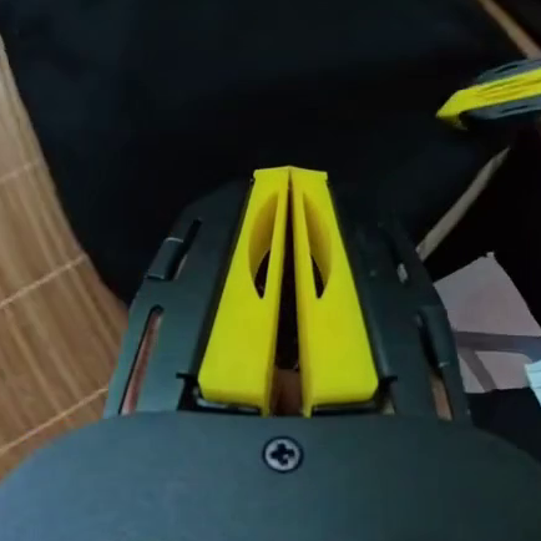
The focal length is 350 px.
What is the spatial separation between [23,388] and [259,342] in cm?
17.3

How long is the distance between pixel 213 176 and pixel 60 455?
171 millimetres

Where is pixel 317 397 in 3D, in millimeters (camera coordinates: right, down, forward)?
(9, 25, 68)

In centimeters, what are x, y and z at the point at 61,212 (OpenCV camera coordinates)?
(-12.8, -2.9, 19.2)

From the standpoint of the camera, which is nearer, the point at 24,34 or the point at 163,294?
the point at 163,294

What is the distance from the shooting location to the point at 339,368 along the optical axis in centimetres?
7.2

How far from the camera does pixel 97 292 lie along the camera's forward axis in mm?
192

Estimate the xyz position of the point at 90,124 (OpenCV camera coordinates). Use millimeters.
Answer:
(-106, -79, 176)

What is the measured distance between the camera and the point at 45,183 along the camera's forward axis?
7.52 inches

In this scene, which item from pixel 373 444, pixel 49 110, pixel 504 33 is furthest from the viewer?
pixel 504 33

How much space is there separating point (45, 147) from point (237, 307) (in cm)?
16.8

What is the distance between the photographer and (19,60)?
17.7cm

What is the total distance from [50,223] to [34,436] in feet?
0.41

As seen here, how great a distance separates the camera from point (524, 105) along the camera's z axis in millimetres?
238

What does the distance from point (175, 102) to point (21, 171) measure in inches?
4.35

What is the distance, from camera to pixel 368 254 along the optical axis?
0.09 meters

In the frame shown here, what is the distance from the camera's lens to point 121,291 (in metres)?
0.17

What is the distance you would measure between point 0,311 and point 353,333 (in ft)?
0.65

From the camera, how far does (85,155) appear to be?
0.17 metres

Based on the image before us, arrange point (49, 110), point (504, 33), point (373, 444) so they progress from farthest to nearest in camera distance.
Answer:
1. point (504, 33)
2. point (49, 110)
3. point (373, 444)

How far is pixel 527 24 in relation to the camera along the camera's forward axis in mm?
467

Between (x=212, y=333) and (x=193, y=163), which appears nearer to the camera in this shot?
(x=212, y=333)

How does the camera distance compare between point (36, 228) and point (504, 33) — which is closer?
point (36, 228)
